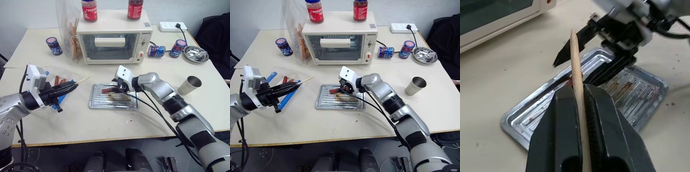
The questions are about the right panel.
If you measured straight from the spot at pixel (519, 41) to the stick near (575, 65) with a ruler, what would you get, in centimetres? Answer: ~27.9 cm
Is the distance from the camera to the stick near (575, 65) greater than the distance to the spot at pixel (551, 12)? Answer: No
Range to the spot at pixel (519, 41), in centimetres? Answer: ~36.7 cm
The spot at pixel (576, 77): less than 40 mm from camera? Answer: No
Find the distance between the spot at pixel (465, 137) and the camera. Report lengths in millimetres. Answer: ~226 mm
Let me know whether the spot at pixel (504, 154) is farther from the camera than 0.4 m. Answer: No
